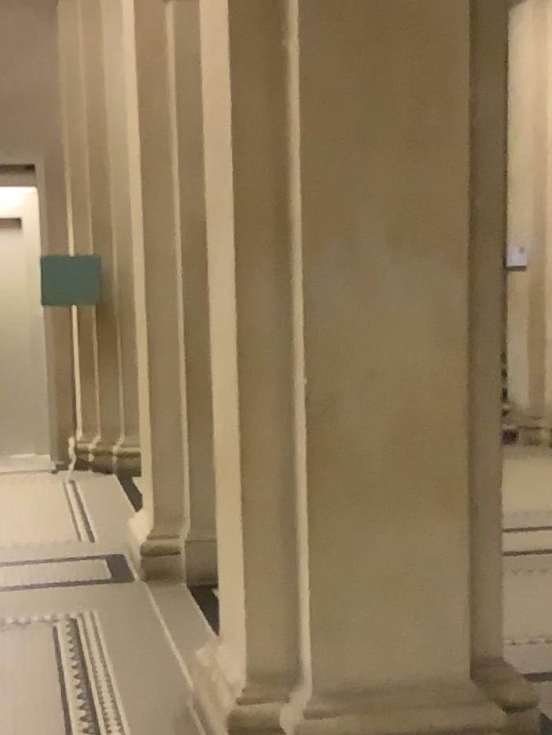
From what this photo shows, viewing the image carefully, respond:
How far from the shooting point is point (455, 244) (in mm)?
3899

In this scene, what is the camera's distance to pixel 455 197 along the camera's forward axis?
3.88 meters

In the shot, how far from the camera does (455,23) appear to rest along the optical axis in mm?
3823

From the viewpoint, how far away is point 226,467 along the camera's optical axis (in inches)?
161

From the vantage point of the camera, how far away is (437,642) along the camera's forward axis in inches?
158

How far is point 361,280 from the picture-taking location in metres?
3.84

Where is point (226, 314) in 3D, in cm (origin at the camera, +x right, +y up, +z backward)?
(-16, 17, -403)

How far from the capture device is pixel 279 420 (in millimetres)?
3937

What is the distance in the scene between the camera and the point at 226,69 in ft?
13.0

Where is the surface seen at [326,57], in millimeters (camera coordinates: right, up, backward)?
(152, 935, -3774)

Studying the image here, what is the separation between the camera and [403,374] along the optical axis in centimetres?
389

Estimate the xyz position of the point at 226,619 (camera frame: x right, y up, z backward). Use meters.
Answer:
(-0.17, -0.85, -4.13)

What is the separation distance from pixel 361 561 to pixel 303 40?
5.31 feet
